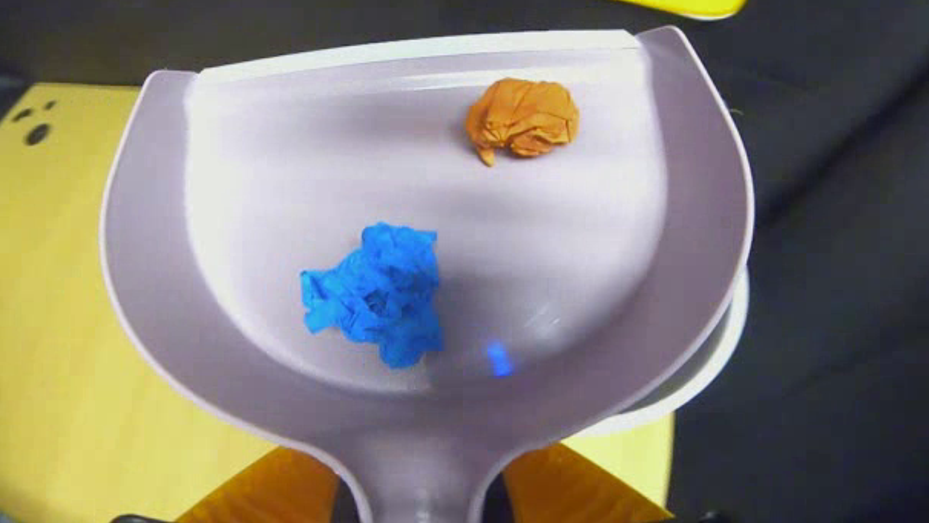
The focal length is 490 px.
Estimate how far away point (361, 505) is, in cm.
8.8
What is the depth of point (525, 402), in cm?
12.5
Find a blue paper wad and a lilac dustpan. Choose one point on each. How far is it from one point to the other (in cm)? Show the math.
Blue paper wad: pixel (374, 295), depth ≈ 15.3 cm
Lilac dustpan: pixel (598, 253), depth ≈ 14.9 cm
Offset in the image plane ≈ 7.3 cm
Depth offset = 15.3 - 14.9 = 0.4 cm
Total distance = √(offset in the image plane² + depth offset²) = √(7.3² + 0.4²) = 7.3 cm
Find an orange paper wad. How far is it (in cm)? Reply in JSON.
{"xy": [521, 118], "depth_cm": 15.4}
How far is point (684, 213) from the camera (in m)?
0.141
